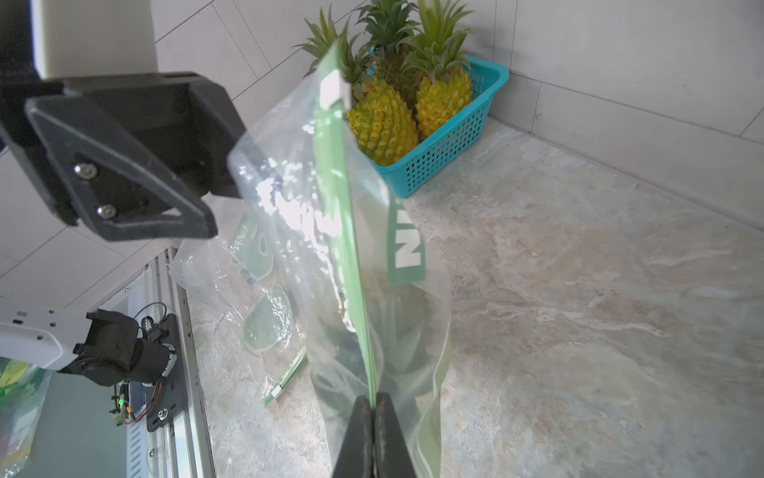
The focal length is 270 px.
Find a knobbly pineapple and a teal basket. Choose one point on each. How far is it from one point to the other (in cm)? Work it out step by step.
Knobbly pineapple: at (444, 95), depth ≈ 42.6 cm
Teal basket: at (401, 175), depth ≈ 44.2 cm
Offset across the image ≈ 13.2 cm
Depth offset = 44.2 - 42.6 = 1.6 cm
Straight-line distance = √(offset across the image² + depth offset²) = √(13.2² + 1.6²) = 13.3 cm
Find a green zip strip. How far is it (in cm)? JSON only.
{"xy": [277, 389], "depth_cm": 39.5}
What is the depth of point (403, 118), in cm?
45.3
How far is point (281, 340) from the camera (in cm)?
44.4
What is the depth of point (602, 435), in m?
0.27
